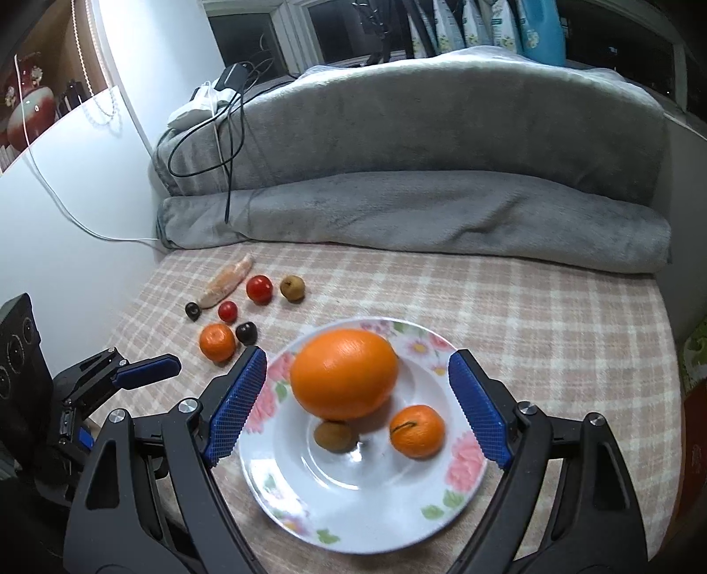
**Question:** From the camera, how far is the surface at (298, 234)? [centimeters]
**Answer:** approx. 35.9 centimeters

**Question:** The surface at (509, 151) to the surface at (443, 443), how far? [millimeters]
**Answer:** approx. 274 millimeters

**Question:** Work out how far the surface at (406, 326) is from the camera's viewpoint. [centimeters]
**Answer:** approx. 20.7 centimeters

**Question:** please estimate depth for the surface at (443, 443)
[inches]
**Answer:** approx. 5.9 inches

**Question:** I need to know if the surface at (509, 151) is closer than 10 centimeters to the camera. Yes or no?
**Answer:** no

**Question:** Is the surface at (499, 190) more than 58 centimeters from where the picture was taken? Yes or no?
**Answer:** no

